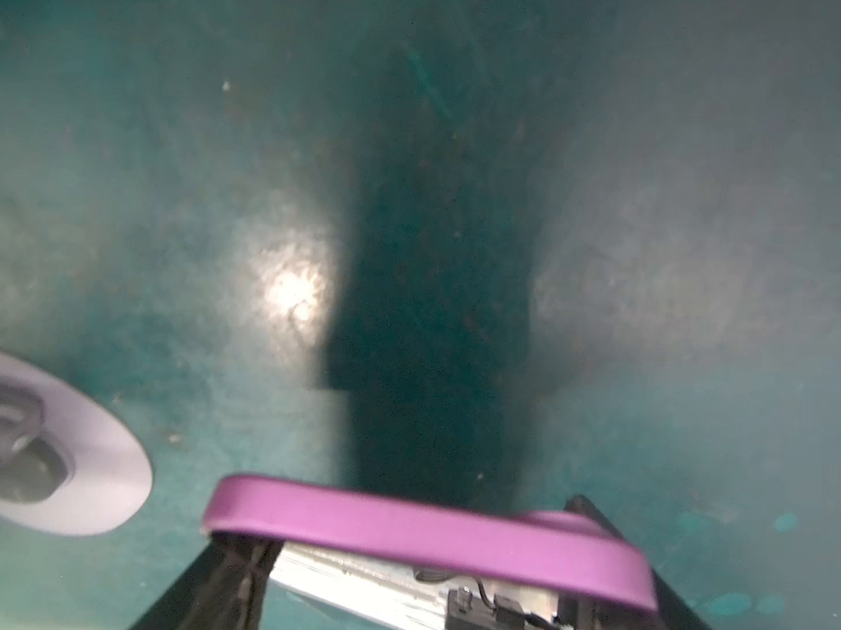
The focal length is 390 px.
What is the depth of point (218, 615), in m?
0.07
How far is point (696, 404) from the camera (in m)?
0.11
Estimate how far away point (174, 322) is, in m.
0.10
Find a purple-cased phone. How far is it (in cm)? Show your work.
Location: (553, 549)
Edges: (214, 492), (650, 570)
Span in pixels = √((650 - 214)² + (570 - 492)²) = 443 px
Actual span ≈ 6.7 cm
Depth = focal length × actual span / span in pixels = 390 × 6.7 / 443 = 5.9 cm
